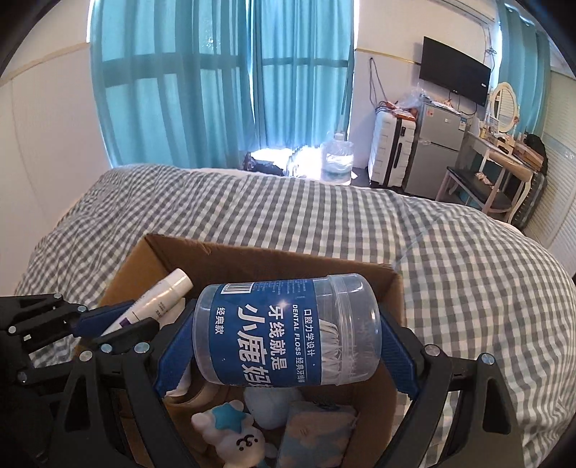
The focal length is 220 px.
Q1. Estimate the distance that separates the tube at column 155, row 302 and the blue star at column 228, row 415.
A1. Roughly 10.6 centimeters

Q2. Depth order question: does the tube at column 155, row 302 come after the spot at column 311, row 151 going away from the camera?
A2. No

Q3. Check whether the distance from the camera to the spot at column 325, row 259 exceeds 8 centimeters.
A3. Yes

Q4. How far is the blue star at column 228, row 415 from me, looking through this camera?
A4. Roughly 13.2 centimeters

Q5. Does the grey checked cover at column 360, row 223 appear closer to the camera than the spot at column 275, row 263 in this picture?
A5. No

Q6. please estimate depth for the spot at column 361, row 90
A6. Roughly 155.9 centimeters

